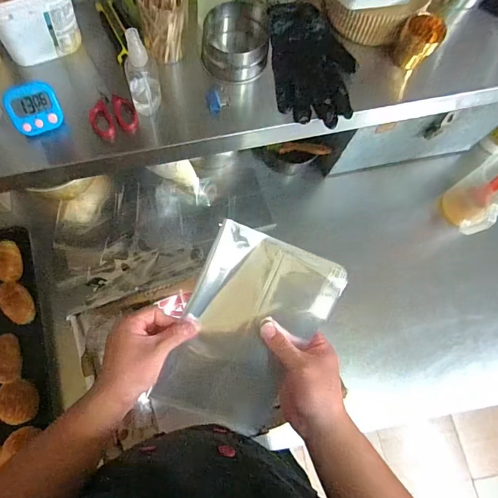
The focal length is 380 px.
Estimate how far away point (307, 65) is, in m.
0.57
